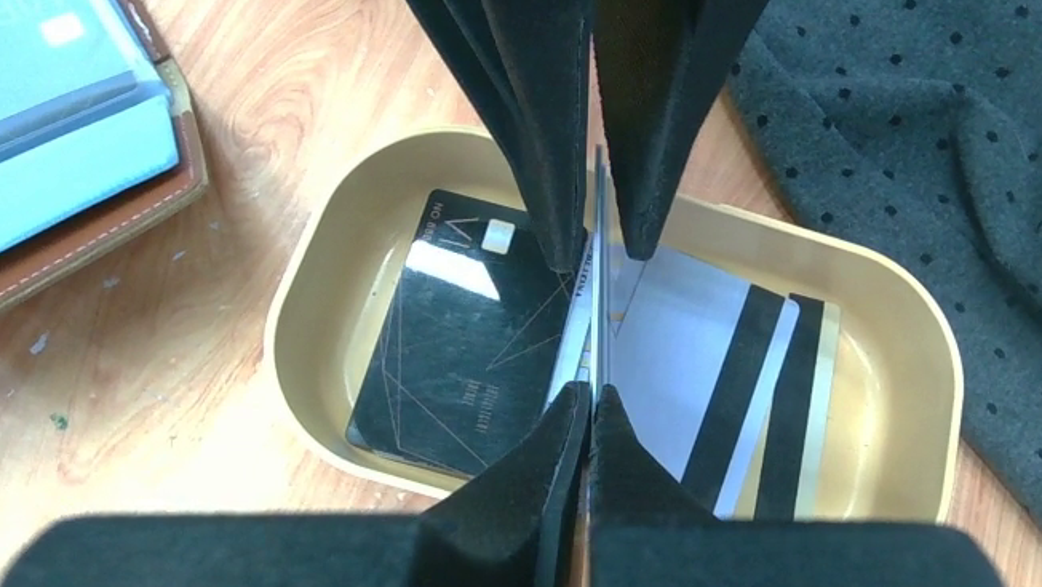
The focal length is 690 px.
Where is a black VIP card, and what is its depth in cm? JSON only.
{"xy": [451, 397], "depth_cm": 21.0}
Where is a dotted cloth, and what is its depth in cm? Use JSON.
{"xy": [1015, 93], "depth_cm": 25.2}
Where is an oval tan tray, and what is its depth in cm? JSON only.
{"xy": [889, 453], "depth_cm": 22.4}
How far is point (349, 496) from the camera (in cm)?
20.9
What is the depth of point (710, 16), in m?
0.120
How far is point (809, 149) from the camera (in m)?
0.245
